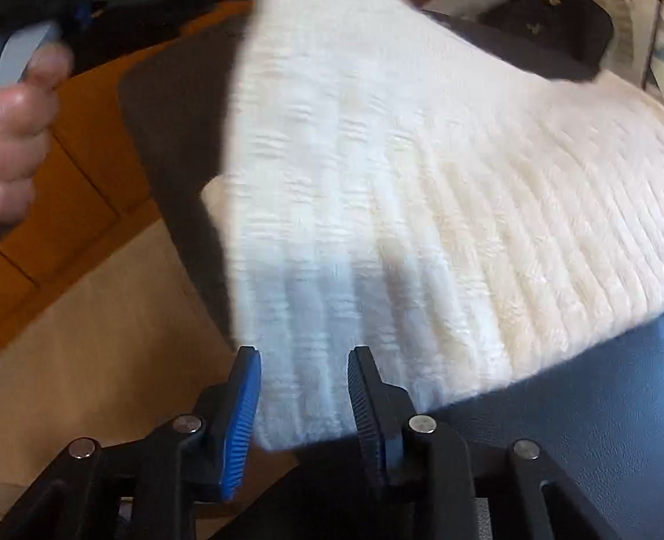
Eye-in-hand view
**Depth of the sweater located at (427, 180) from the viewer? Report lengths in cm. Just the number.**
19.9

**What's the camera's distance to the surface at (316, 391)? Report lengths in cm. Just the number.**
15.5

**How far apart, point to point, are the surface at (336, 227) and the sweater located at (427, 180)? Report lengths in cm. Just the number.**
6.6

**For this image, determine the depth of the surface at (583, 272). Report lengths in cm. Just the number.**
16.1

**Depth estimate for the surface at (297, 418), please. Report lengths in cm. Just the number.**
15.1

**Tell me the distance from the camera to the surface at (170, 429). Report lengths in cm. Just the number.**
6.9

